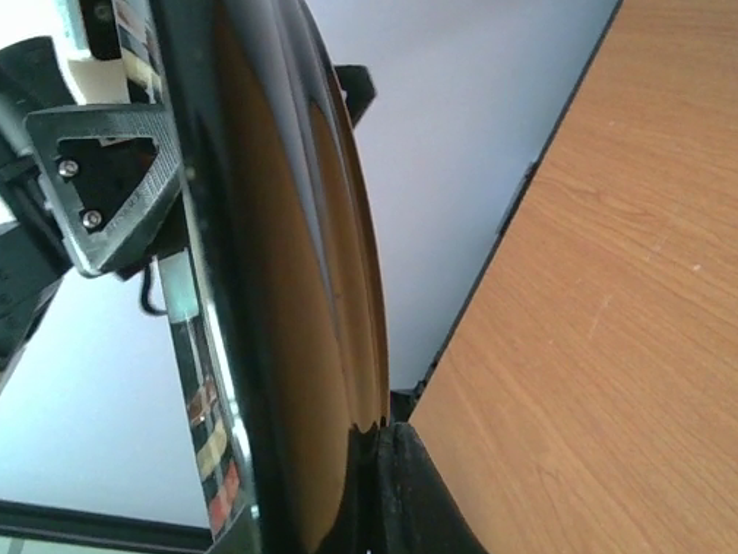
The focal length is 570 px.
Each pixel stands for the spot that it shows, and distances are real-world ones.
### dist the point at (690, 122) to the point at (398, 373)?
Estimated: 17.5 inches.

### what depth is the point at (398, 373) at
It's 28.8 inches away.

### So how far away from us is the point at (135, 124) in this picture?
It's roughly 7.5 inches from the lens.

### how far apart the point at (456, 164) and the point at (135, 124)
Estimated: 18.5 inches.

